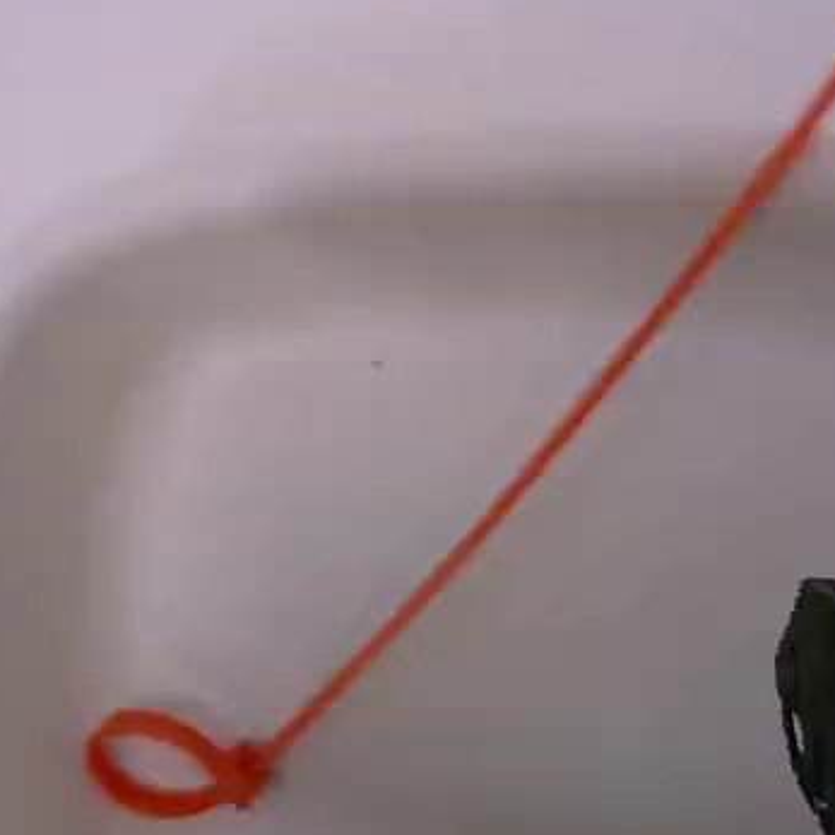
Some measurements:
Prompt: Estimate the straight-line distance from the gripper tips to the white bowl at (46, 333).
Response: Something like 9.9 centimetres.

